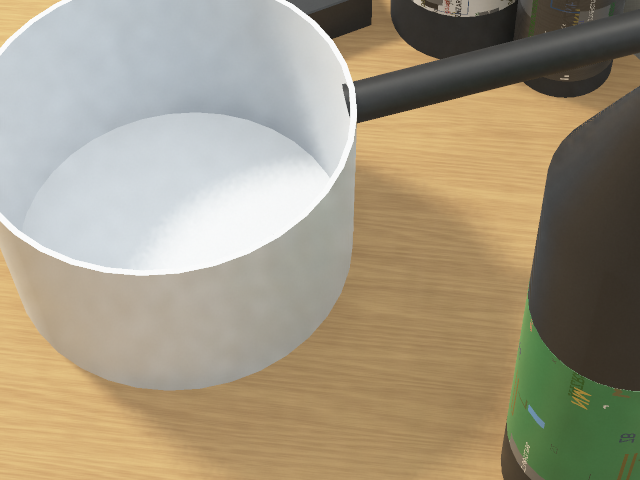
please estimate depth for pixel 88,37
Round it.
82 centimetres
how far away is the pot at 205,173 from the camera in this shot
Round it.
87 centimetres
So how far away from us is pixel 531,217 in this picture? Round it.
85 centimetres
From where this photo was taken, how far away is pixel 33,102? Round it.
82 centimetres
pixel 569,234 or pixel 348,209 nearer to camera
pixel 569,234
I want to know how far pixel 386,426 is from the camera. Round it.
77 centimetres
